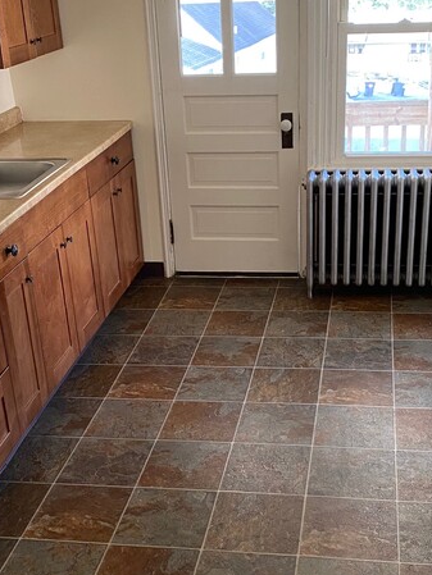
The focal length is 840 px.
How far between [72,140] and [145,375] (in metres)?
1.24

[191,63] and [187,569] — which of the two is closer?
[187,569]

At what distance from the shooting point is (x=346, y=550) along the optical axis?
2575 mm

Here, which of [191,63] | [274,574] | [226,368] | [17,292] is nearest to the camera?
[274,574]

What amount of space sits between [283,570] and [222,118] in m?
2.70

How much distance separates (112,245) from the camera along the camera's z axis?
4.25m

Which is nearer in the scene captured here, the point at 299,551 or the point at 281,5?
the point at 299,551

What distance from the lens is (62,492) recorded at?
296cm

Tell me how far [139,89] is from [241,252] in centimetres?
105

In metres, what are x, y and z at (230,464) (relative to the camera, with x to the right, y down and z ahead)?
(0.05, 0.66, 3.07)

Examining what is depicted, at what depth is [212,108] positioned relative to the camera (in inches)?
178

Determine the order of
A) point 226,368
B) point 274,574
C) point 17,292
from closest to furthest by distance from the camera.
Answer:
1. point 274,574
2. point 17,292
3. point 226,368

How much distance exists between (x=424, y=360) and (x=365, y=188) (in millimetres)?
1013

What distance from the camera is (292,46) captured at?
14.2 feet

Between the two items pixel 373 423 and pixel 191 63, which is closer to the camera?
pixel 373 423

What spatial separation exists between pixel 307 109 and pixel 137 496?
2.35 meters

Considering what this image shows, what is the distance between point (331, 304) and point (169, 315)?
85 centimetres

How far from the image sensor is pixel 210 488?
115 inches

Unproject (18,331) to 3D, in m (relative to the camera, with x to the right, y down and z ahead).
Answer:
(-0.72, 0.16, 3.08)

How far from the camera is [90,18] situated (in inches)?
175

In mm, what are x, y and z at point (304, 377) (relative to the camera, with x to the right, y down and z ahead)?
(389, 396, 3663)

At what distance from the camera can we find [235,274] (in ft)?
15.8

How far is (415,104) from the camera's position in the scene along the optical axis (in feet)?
14.2
